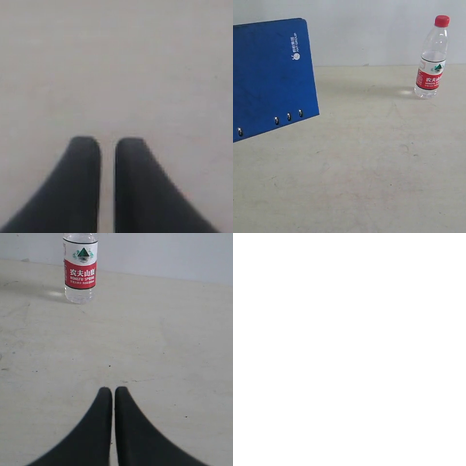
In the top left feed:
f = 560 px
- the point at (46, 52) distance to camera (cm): 44.4
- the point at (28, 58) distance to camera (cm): 43.9
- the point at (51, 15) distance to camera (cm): 48.6
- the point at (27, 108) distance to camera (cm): 39.7
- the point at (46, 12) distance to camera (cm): 48.9
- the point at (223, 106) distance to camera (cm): 39.1
